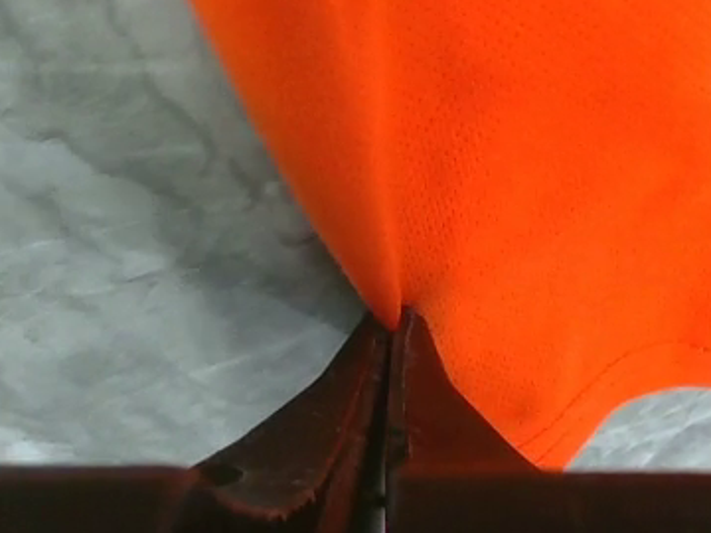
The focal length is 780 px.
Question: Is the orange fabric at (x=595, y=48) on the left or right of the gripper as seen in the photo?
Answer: Right.

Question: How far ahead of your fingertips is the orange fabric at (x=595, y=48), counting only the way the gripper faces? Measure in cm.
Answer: 2.3 cm.

